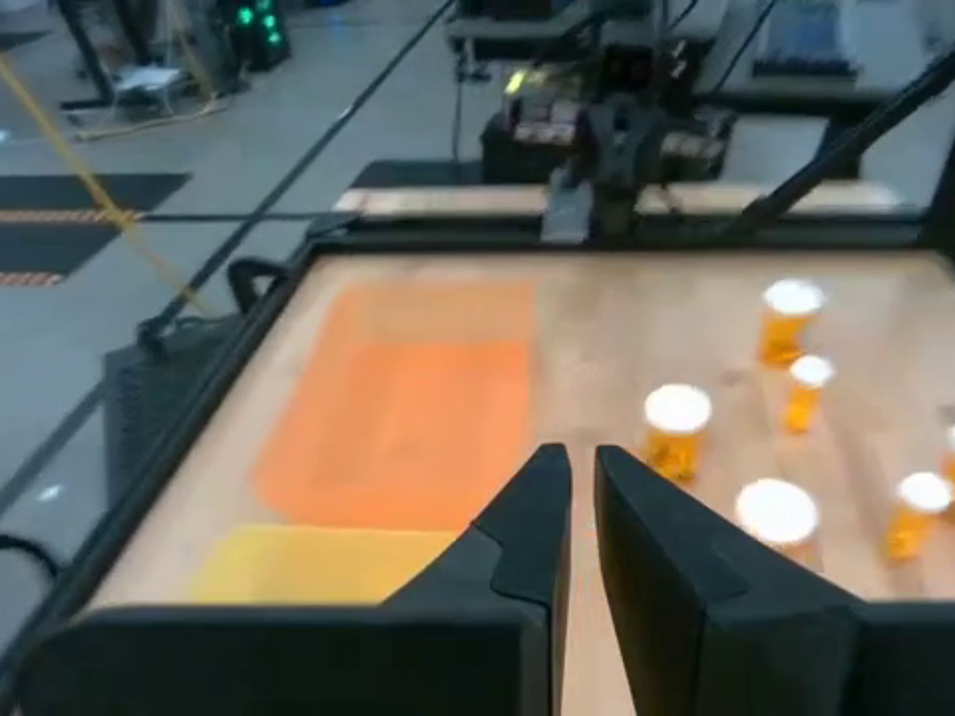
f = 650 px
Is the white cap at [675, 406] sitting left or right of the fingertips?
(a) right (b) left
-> (a) right
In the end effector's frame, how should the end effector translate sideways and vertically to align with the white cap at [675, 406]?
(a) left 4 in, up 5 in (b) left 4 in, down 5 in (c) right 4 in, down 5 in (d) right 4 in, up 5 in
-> (c) right 4 in, down 5 in
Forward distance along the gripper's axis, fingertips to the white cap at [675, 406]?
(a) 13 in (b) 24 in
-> (a) 13 in
